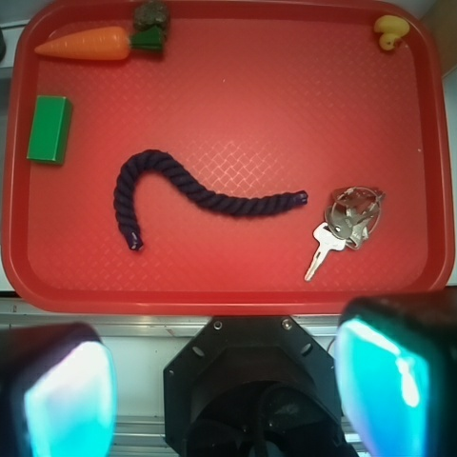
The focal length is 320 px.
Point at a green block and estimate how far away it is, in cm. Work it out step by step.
Position in the image: (49, 129)
Opposite edges: (44, 162), (55, 96)
Span in pixels = √((55 − 44)² + (162 − 96)²) = 67 px
True span ≈ 6.0 cm
Distance from the camera = focal length × true span ÷ span in pixels = 320 × 6.0 ÷ 67 = 28.7 cm
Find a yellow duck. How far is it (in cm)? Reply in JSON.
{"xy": [391, 31], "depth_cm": 28.7}
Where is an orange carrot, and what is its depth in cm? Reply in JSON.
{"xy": [85, 44], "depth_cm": 27.5}
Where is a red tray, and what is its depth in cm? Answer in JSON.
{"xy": [224, 289], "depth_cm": 27.8}
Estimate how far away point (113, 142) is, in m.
0.283
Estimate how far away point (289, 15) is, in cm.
29.2
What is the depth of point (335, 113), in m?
0.291
